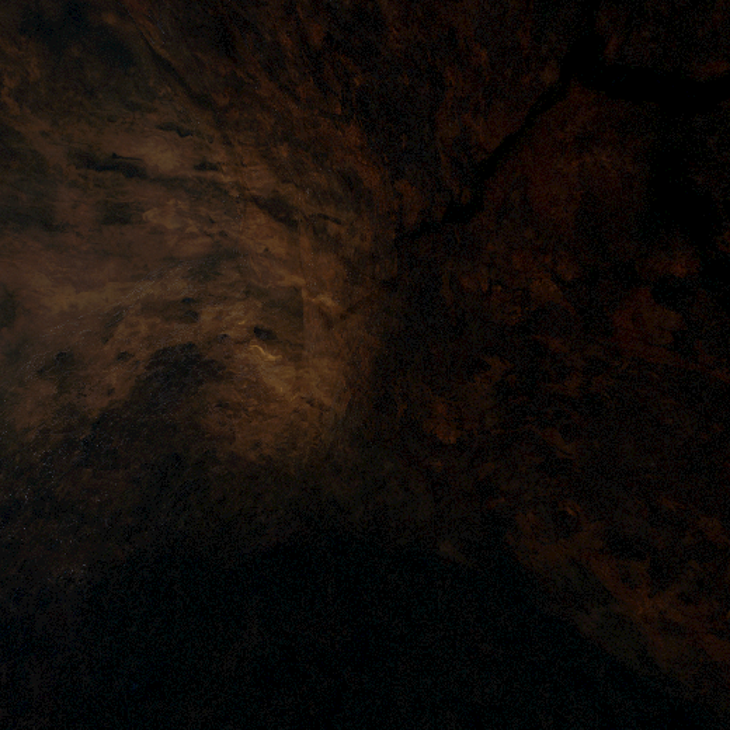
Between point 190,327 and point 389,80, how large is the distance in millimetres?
3526

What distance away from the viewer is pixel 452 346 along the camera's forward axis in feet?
8.20

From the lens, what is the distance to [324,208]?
12.9 ft

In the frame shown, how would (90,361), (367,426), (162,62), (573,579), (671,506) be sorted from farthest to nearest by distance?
(90,361) > (162,62) > (367,426) > (573,579) > (671,506)

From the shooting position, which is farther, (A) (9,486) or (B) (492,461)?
(A) (9,486)

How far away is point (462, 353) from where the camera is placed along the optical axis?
2.47 m

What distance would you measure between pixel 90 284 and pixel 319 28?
4607 millimetres

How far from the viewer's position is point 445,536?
280cm

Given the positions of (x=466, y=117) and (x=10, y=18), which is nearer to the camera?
(x=466, y=117)

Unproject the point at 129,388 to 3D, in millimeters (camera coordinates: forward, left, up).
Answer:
(4515, 2418, -243)

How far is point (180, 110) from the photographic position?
5.22 meters

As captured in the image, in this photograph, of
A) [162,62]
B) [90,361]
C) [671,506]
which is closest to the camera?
[671,506]

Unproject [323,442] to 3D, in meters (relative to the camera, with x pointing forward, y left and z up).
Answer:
(3.64, 0.34, -0.64)

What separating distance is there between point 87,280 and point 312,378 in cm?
369

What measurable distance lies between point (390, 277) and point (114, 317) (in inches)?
159

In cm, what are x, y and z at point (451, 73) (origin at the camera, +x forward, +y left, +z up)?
(220, -40, 136)

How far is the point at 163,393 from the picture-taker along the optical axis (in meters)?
4.40

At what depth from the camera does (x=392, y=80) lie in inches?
103

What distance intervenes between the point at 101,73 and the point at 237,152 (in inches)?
87.9

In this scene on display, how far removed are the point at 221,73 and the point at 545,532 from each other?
415cm

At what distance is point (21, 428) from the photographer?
4299 millimetres

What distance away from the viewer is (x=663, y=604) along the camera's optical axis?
6.94 ft

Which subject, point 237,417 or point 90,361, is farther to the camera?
point 90,361
